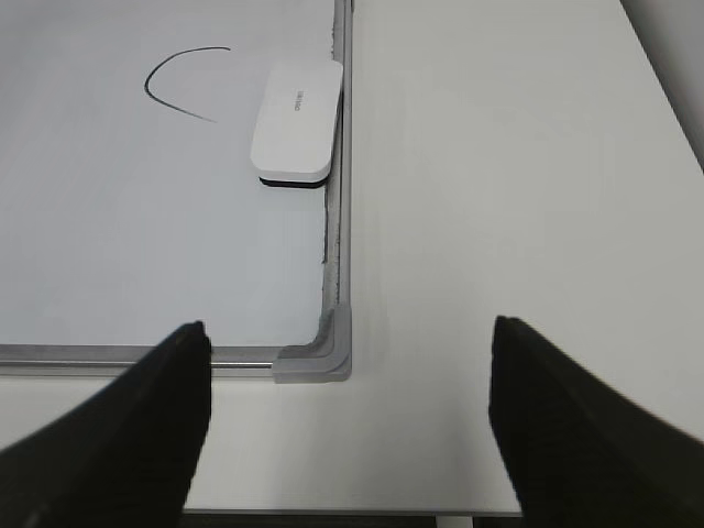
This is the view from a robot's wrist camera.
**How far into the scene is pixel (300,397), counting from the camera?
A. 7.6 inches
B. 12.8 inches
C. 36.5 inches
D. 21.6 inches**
B

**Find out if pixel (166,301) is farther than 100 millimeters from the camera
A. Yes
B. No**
A

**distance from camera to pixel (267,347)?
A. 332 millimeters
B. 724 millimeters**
A

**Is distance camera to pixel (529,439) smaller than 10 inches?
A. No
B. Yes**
B

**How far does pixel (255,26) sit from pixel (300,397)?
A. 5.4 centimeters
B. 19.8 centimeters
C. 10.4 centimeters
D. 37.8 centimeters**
D

